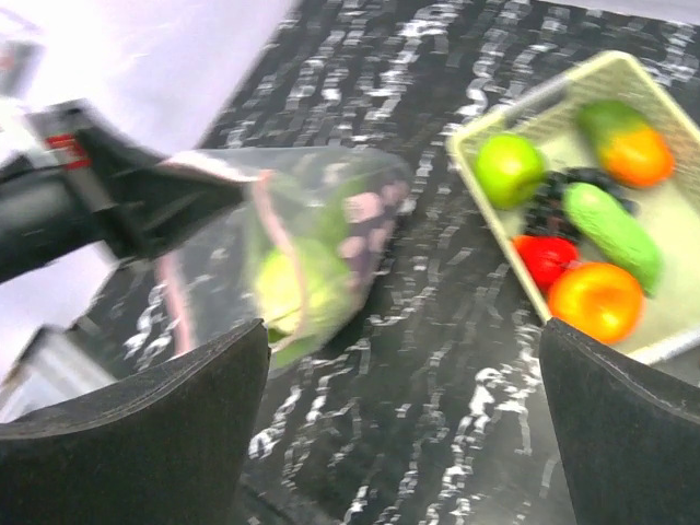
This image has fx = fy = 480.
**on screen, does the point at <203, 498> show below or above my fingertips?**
below

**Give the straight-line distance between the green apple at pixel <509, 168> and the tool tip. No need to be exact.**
approx. 15 inches

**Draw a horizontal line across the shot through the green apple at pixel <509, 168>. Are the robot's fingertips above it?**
no

